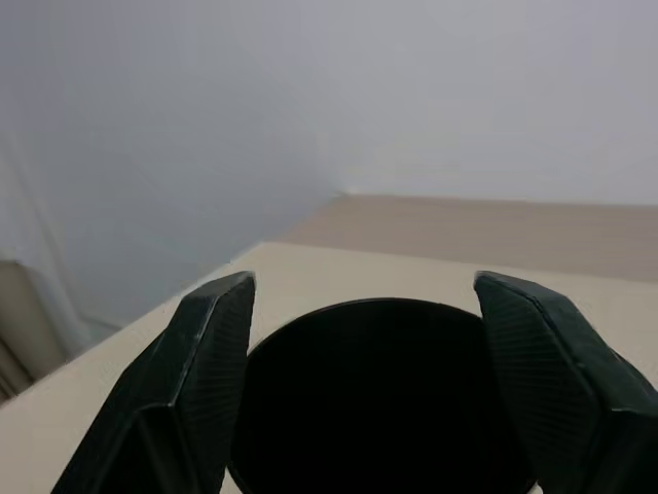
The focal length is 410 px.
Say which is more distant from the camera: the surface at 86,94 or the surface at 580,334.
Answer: The surface at 86,94
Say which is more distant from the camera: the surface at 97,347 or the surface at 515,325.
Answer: The surface at 97,347
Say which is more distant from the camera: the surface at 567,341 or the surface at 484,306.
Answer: The surface at 484,306
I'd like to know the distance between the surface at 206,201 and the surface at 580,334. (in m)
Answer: 0.780 m
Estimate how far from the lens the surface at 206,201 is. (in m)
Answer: 0.785 m
